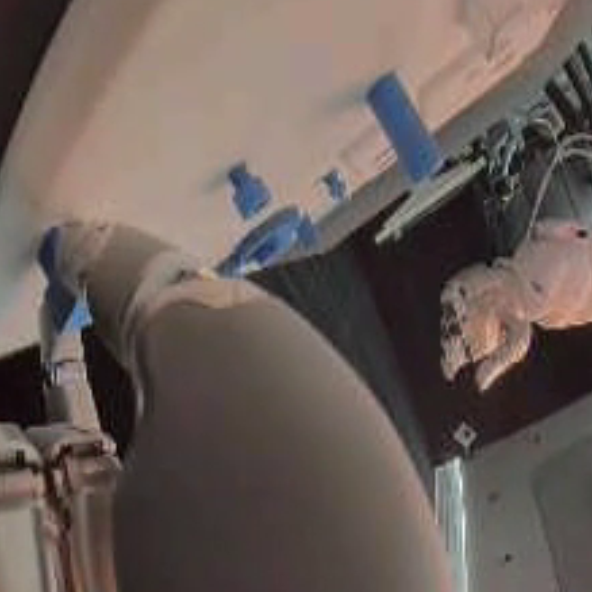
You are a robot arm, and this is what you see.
<question>How far away from the viewer does pixel 50,74 sit in meters?</question>
<answer>0.060 m, roughly.</answer>
<question>Which one's further back, pixel 341,41 or pixel 14,112?</question>
<answer>Pixel 341,41, it's more distant.</answer>
<question>Pixel 47,95 is how far from the camera in meters?</question>
<answer>Estimated at 0.062 m.</answer>
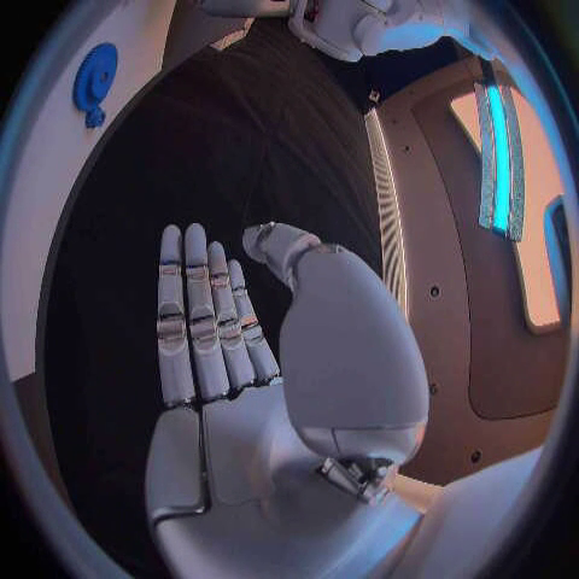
<question>How far away from the viewer does pixel 408,214 sit in meters?</question>
<answer>1.371 m, roughly.</answer>
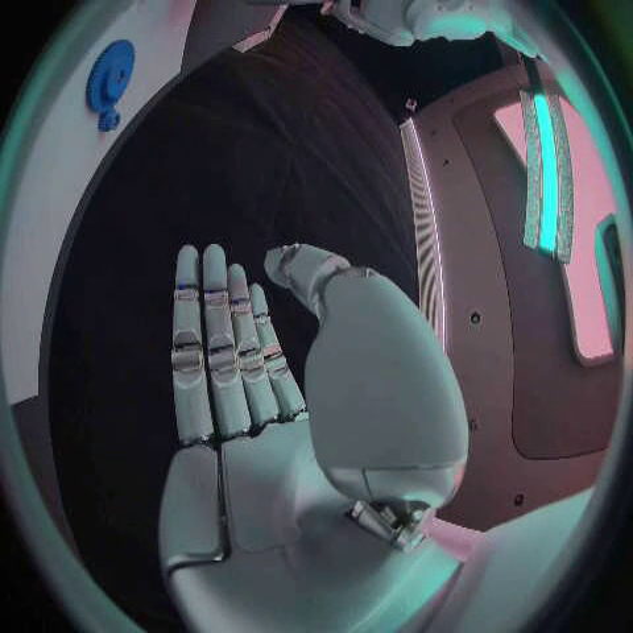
<question>How far away from the viewer does pixel 418,162 sit in meters?</question>
<answer>1.534 m, roughly.</answer>
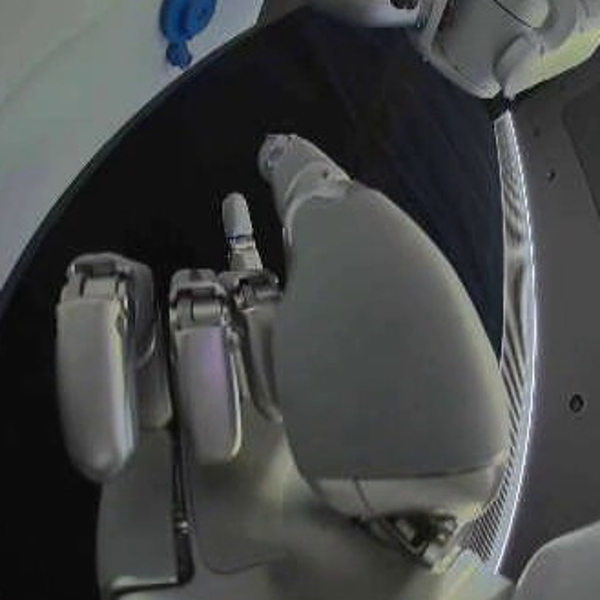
<question>How far away from the viewer does pixel 128,46 sit in meters?</question>
<answer>0.122 m, roughly.</answer>
